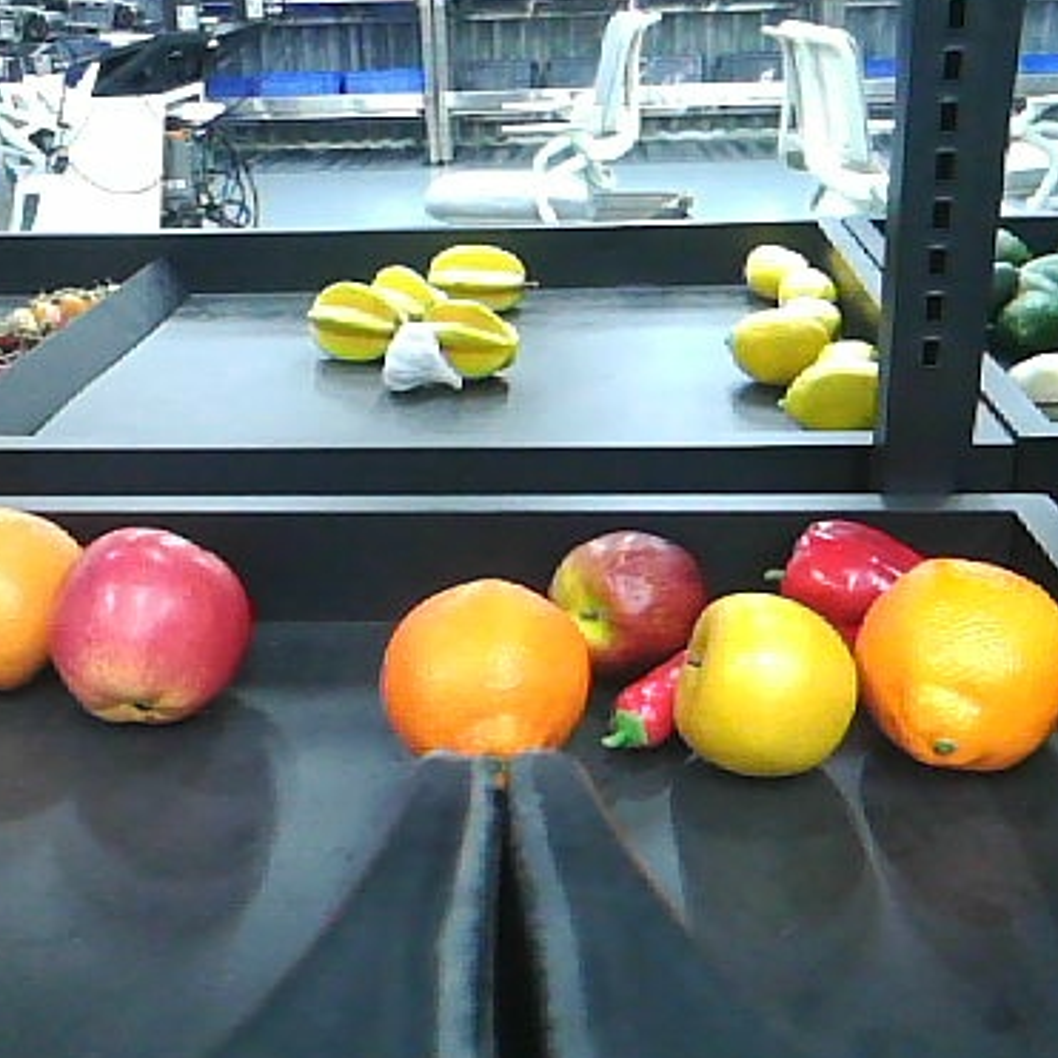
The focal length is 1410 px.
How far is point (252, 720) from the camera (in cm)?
70.8
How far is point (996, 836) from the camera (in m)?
0.59
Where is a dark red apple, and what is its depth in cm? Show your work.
Pixel: (149, 620)
Edge pixels: (104, 720), (192, 544)
Size in the image = sqrt((192 - 104)^2 + (720 - 544)^2) = 197 px
Physical size ≈ 9.3 cm
Depth = focal length * physical size / size in the image = 1410 * 9.3 / 197 = 66.6 cm
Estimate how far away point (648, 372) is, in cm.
123.2
